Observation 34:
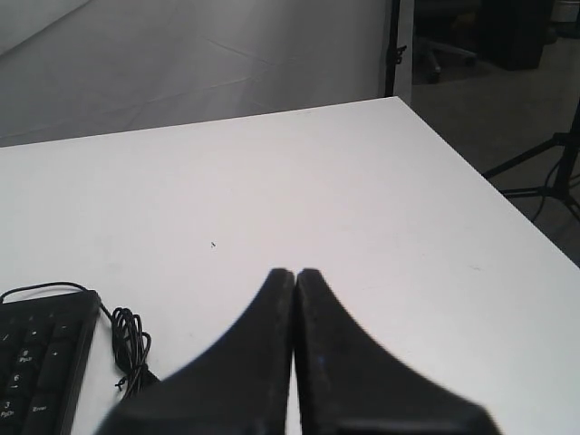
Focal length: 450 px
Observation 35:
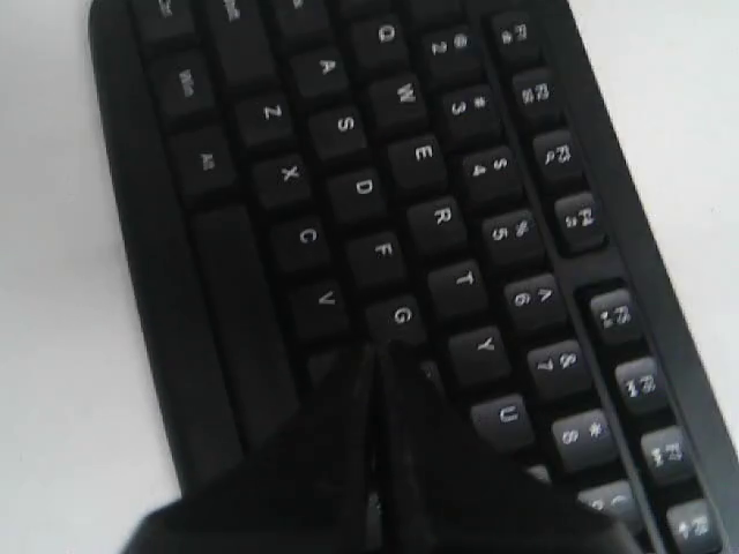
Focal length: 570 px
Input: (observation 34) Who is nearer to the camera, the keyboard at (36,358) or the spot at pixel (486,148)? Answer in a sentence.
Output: Depth-wise, of the keyboard at (36,358) and the spot at pixel (486,148), the nearer is the keyboard at (36,358).
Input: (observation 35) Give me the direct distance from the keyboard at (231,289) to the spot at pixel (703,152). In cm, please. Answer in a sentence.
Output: A straight line from the keyboard at (231,289) to the spot at pixel (703,152) would be 15.2 cm long.
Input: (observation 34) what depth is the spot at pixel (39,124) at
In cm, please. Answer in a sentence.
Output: Looking through the camera, the spot at pixel (39,124) is about 102.9 cm away.
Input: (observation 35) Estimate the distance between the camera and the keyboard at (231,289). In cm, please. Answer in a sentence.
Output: The keyboard at (231,289) lies at roughly 15.6 cm from the camera.
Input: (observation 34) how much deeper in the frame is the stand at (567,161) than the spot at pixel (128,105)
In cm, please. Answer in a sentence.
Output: The stand at (567,161) is more remote from the camera than the spot at pixel (128,105) by 19.2 cm.
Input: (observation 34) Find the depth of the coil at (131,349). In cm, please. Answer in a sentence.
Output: From the look of it, the coil at (131,349) is 33.6 cm from the camera.
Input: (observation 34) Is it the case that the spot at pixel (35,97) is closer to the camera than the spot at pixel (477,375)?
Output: no
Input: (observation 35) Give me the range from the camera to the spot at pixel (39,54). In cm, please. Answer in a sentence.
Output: The range from the camera to the spot at pixel (39,54) is 18.2 cm.
